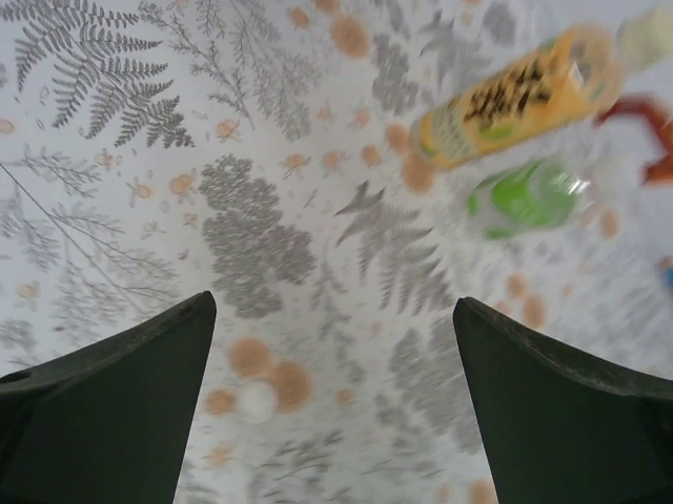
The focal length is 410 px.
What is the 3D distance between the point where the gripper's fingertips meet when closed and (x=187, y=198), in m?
0.206

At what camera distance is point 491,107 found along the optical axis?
324 millimetres

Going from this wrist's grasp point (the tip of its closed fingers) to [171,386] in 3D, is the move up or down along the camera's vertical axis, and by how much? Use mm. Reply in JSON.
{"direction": "down", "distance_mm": 18}

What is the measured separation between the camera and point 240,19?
0.346m

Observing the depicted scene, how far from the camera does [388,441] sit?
0.370 metres

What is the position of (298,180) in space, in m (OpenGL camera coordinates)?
(-0.035, 0.060, -0.355)

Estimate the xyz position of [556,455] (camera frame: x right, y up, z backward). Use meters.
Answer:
(0.042, -0.040, -0.080)

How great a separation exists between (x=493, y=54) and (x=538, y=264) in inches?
10.13

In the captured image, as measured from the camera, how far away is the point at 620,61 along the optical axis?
25.6cm

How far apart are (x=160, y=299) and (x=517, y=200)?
0.993 ft

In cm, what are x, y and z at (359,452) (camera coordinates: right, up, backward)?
(1.8, -17.4, -35.5)

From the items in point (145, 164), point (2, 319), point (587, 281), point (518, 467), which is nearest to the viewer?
point (518, 467)

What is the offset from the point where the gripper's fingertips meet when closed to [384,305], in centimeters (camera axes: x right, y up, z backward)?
(4.4, -3.1, -23.3)

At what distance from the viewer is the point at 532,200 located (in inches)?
13.82

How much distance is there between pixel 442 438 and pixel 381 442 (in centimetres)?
7.0

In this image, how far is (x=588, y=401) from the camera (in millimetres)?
70

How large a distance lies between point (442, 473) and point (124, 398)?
0.385 meters

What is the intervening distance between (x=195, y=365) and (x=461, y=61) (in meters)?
0.457

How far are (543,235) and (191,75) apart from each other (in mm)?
421

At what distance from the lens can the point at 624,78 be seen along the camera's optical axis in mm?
264

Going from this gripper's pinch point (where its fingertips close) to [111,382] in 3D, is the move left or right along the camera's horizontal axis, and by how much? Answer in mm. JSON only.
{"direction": "left", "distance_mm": 43}

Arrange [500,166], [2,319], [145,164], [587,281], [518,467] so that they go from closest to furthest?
[518,467] → [2,319] → [145,164] → [500,166] → [587,281]

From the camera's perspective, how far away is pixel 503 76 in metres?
0.315

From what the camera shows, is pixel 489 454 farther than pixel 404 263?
No

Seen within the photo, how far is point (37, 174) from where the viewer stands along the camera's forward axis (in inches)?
10.58

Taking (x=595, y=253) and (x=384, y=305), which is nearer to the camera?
(x=384, y=305)

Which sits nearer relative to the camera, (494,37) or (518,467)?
(518,467)
